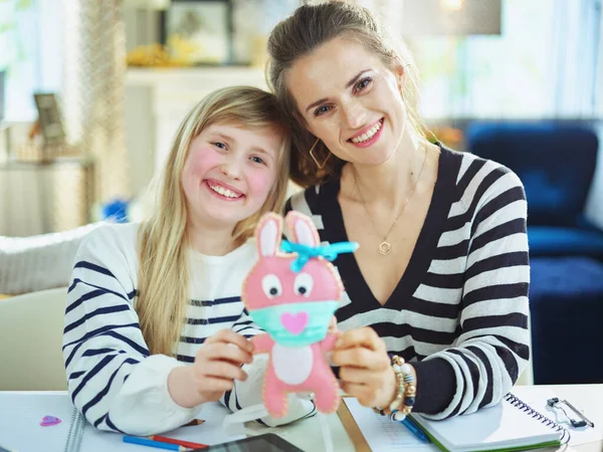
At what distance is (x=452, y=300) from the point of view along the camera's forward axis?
1298 millimetres

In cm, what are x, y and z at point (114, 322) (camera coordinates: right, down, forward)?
(-28, 15, 106)

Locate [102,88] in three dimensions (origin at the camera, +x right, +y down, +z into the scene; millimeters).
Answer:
(-1334, -917, 4668)

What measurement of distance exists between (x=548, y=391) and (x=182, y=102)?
385 centimetres

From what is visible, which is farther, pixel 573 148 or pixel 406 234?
pixel 573 148

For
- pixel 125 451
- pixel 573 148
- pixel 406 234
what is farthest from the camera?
pixel 573 148

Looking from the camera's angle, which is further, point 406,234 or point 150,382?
point 406,234

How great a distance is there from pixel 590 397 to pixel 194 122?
810 millimetres

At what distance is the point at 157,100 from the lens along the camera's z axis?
4.65 meters

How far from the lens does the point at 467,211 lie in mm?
1297

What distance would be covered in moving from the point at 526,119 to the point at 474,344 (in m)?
3.97

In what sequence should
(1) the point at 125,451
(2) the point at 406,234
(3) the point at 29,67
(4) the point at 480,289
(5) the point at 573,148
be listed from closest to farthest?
(1) the point at 125,451 < (4) the point at 480,289 < (2) the point at 406,234 < (5) the point at 573,148 < (3) the point at 29,67

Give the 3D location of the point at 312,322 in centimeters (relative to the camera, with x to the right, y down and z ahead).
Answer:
(1, 11, 77)

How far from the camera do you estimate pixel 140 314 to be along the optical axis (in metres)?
1.18

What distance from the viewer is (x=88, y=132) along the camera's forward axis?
4.65 meters

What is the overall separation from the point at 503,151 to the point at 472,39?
96 cm

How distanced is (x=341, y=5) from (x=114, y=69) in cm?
366

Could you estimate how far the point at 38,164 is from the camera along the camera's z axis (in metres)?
4.29

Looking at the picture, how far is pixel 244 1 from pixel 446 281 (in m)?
3.94

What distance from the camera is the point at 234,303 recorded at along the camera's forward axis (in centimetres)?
126

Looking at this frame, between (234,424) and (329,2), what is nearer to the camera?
(234,424)

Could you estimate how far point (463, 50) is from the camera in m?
4.68

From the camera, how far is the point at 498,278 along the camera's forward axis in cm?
116
